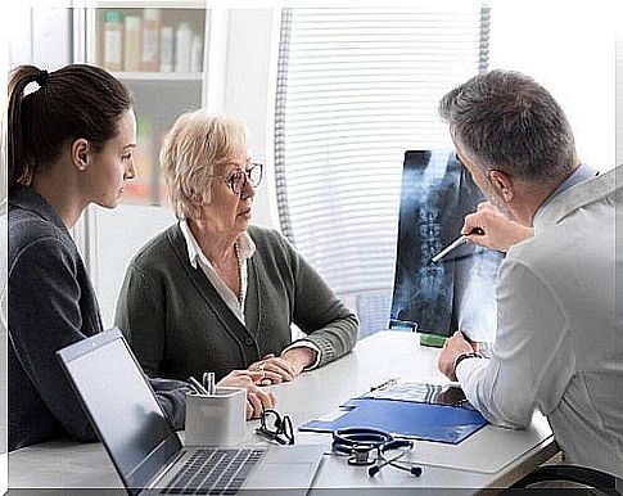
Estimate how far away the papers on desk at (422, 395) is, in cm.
264.1
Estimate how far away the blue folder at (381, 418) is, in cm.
244.7
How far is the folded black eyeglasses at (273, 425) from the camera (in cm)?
237.8
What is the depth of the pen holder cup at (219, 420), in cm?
228.2
